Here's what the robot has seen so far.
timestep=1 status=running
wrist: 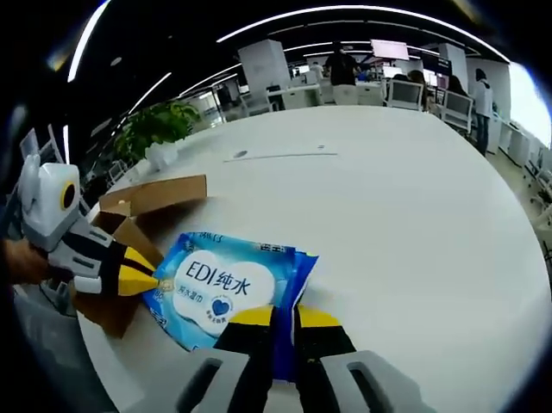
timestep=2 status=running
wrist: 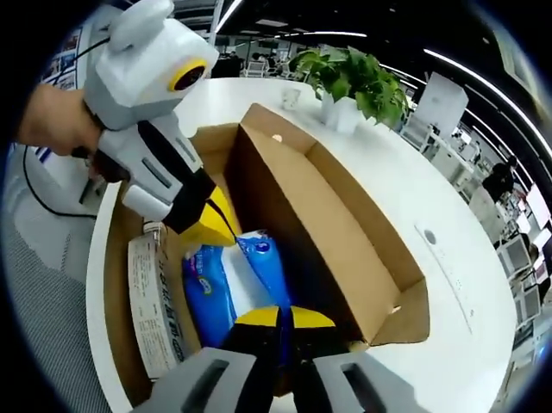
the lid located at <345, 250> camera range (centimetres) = 15.6
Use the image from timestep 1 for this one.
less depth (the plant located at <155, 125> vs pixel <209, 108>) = plant located at <155, 125>
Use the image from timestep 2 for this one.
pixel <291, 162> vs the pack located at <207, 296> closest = pack located at <207, 296>
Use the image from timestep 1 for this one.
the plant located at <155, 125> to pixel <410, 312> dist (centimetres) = 83.6
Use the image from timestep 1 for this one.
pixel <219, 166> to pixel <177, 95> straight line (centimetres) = 671.7
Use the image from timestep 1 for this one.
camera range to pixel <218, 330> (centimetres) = 11.3
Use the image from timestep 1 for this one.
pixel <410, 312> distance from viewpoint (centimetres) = 11.4
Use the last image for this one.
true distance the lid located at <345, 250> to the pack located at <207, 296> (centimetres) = 12.2
